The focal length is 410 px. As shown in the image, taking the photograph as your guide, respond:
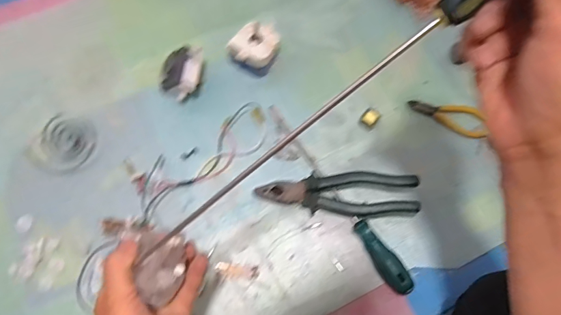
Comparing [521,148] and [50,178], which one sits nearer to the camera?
[521,148]

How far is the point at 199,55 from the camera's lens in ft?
1.751

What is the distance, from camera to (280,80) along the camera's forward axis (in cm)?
56.9

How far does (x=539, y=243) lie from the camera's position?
25.7cm

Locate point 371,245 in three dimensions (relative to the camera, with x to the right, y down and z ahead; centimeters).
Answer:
(10.8, 10.5, 48.1)

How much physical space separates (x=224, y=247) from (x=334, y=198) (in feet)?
0.500

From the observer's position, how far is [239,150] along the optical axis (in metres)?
0.533

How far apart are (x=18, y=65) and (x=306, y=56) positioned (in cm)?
41.1

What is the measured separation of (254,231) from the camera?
1.668ft

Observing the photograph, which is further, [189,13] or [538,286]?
[189,13]

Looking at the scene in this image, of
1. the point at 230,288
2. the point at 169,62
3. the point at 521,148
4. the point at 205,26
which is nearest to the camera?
the point at 521,148

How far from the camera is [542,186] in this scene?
0.242m

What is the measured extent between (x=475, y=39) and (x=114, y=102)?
0.469m

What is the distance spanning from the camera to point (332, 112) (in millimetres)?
551

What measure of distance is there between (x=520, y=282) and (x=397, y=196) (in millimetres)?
239

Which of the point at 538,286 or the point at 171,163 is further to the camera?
the point at 171,163

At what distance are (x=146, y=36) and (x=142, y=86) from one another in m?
0.083

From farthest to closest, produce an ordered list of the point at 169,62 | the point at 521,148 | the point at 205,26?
the point at 205,26, the point at 169,62, the point at 521,148

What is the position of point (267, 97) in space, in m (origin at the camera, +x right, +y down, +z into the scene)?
(-0.017, -0.082, 0.559)

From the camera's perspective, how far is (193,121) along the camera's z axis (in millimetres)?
548

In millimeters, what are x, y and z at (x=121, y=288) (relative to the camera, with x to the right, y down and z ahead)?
(-120, 98, 306)

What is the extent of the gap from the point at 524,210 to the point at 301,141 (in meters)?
0.311

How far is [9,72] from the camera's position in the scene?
1.888ft
